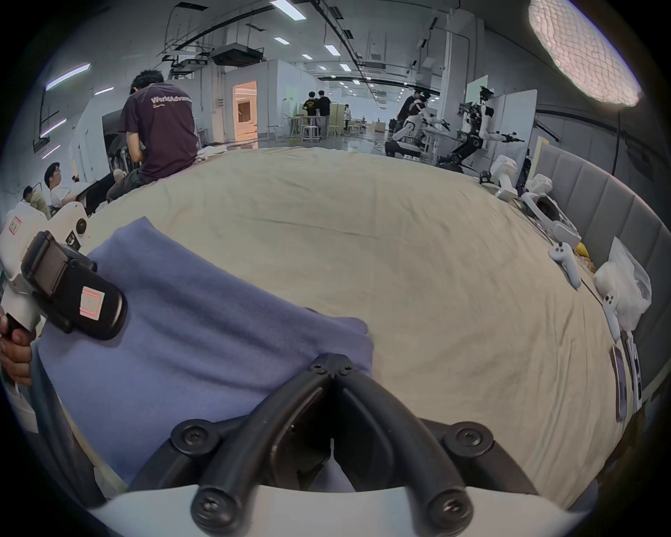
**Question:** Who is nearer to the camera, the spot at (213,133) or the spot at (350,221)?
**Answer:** The spot at (350,221).

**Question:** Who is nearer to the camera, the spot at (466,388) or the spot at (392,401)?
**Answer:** The spot at (392,401).

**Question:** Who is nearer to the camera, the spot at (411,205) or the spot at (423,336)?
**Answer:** The spot at (423,336).

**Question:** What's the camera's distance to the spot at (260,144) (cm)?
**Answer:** 452.8cm.

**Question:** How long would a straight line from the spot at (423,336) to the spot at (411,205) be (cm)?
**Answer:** 28.1cm.

